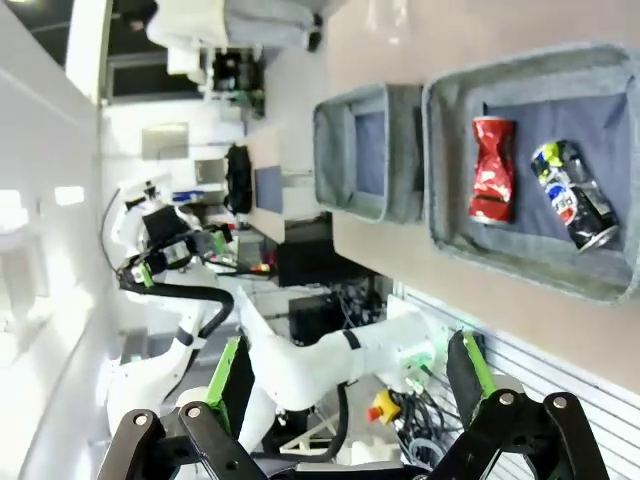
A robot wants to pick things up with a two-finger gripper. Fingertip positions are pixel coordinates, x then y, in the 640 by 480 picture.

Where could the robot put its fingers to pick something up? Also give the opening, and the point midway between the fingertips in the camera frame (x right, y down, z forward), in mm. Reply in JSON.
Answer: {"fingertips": [[554, 221], [606, 173]], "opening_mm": 83, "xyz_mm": [261, -50, 297]}

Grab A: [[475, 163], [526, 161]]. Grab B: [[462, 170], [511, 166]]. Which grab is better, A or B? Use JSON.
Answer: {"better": "A", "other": "blocked"}

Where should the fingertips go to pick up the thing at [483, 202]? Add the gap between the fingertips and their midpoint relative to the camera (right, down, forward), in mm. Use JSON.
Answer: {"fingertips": [[474, 166], [527, 167]], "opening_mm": 87, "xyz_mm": [220, -100, 399]}

